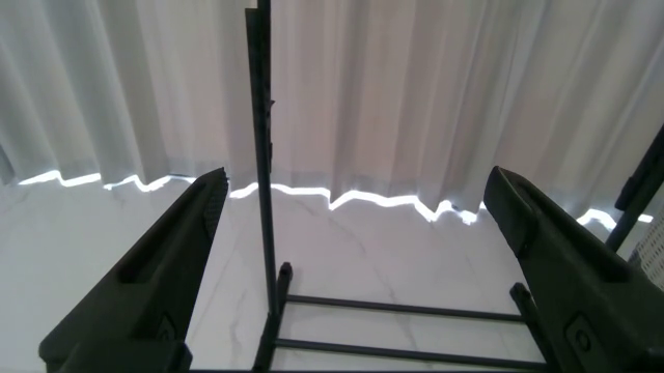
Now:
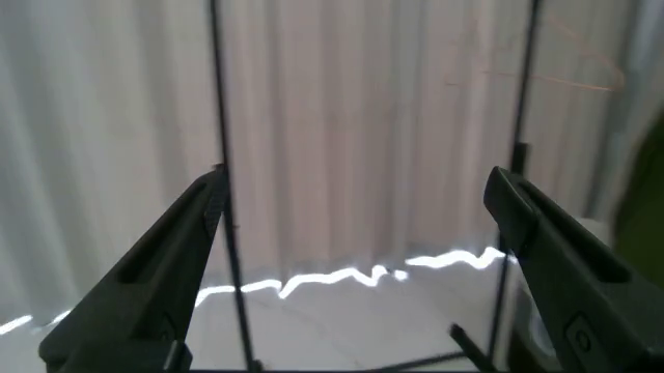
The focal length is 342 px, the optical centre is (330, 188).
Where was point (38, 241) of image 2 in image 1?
[106, 103]
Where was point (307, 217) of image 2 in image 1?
[374, 127]
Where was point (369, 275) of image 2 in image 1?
[433, 208]
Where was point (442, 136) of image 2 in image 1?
[575, 51]
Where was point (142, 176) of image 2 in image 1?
[202, 49]
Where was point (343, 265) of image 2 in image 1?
[406, 192]
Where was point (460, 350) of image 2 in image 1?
[518, 314]
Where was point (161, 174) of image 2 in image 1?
[221, 49]
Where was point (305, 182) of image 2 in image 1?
[379, 86]
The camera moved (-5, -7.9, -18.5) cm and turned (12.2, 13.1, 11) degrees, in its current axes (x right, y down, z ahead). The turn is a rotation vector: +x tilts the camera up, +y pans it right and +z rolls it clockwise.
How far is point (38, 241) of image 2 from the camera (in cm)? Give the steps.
Same point in image 1: (106, 103)
Lens distortion: small
Corrected for the turn = (106, 103) rotated by (-12.2, -13.1, -11) degrees = (-30, 228)
Parallax in x = -30 − 38 = -68 px
Pixels from centre = -30 − 330 = -360 px
Depth = (focal length × move right − pixels from centre × move ahead) ÷ parallax = (342 × (-5) − (-360) × (-18.5)) ÷ (-68) = (-1710 − 6660) ÷ (-68) = -8370 ÷ (-68) = 123.1 cm
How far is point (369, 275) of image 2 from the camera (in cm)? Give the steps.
Same point in image 1: (433, 208)
Lens distortion: small
Corrected for the turn = (433, 208) rotated by (-12.2, -13.1, -11) degrees = (363, 268)
Parallax in y = 268 − 275 = -7 px, too small to triangulate
Estimated depth ≈ 159.5 cm
